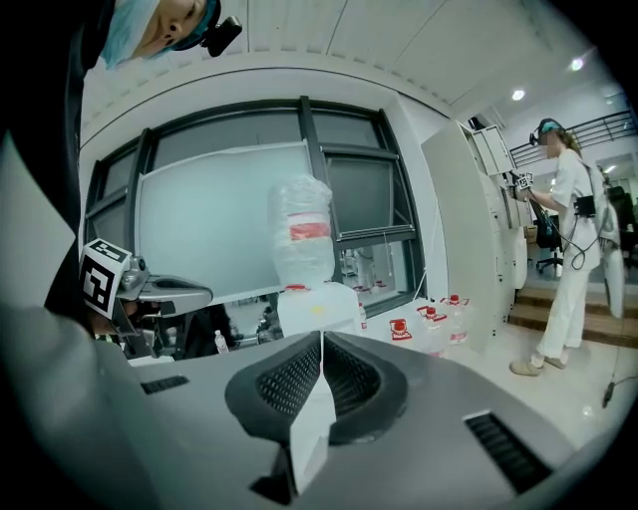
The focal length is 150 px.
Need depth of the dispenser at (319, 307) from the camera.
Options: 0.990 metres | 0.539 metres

0.539 metres

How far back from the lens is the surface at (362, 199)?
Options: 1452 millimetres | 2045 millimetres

1452 millimetres

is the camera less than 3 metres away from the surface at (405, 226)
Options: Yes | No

Yes

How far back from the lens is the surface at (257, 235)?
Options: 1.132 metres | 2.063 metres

1.132 metres

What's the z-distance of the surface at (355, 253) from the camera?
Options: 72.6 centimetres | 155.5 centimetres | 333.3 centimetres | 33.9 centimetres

155.5 centimetres

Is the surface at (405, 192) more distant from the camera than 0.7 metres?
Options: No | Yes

Yes

